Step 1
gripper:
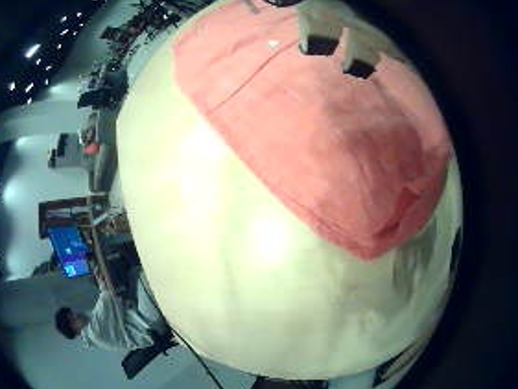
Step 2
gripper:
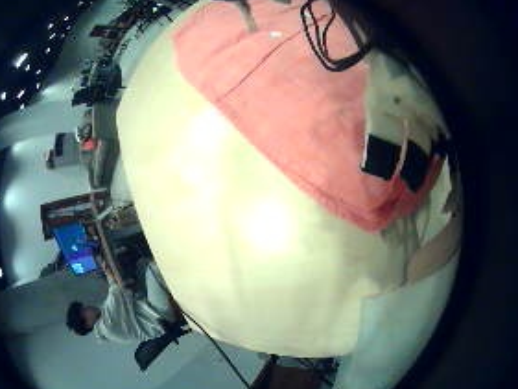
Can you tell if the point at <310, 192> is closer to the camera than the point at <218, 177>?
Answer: yep
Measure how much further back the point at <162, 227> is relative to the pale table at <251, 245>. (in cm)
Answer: 6.5
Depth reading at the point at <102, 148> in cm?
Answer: 143.3
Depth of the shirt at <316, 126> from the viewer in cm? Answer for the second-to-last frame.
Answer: 10.9
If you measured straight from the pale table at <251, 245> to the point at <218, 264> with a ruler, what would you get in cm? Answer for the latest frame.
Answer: 6.7
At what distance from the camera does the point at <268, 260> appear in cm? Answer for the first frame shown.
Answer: 12.4
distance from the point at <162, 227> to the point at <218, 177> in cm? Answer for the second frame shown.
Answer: 17.1
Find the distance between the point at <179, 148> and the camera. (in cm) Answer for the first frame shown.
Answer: 16.2
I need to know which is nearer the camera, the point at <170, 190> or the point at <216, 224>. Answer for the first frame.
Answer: point at <216, 224>
